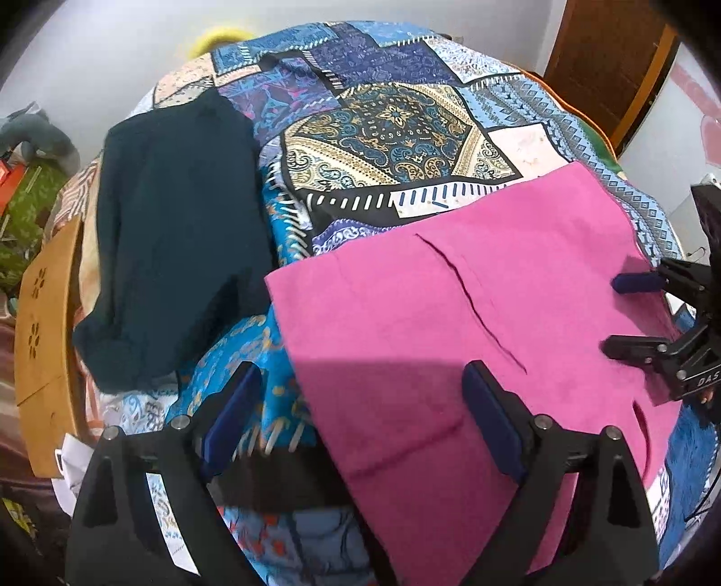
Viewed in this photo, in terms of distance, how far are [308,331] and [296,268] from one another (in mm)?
40

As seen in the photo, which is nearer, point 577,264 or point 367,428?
point 367,428

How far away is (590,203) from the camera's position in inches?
7.75

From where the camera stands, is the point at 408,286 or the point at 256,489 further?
the point at 408,286

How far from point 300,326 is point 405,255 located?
0.07 m

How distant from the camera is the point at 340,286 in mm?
143

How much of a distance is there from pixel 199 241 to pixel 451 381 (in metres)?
0.19

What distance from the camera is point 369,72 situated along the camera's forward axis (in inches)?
13.99

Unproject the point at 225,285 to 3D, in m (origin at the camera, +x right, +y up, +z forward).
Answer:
(-0.087, 0.003, 0.163)

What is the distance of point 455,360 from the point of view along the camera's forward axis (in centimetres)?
11.7

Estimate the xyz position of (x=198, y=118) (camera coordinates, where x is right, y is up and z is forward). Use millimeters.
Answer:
(-187, 198, 232)

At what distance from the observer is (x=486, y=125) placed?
0.28 meters

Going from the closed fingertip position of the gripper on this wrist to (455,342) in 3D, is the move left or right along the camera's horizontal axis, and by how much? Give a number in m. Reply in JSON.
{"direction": "right", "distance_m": 0.044}

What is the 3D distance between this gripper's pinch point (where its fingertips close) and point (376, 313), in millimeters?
25

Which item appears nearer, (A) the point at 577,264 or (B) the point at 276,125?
(A) the point at 577,264

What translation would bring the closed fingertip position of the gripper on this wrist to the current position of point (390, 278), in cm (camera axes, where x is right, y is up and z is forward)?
(1.6, 4.1, 1.9)

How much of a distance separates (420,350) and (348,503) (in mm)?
74

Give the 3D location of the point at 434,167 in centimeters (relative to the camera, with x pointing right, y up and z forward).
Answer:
(6.7, 11.3, 23.0)

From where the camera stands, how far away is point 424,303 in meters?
0.14

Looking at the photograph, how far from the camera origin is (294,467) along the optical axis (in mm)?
95

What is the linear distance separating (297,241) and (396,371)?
113 mm

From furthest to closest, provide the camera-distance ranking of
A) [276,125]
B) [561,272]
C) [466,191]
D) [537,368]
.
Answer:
[276,125], [466,191], [561,272], [537,368]

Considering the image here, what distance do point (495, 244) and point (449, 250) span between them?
4.1 cm

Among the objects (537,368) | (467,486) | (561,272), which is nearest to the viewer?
(467,486)

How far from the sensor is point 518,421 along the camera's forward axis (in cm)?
6.8

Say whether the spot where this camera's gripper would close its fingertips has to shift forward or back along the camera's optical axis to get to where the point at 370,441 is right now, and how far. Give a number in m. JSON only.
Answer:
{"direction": "back", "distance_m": 0.037}

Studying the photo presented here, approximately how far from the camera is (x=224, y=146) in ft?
0.71
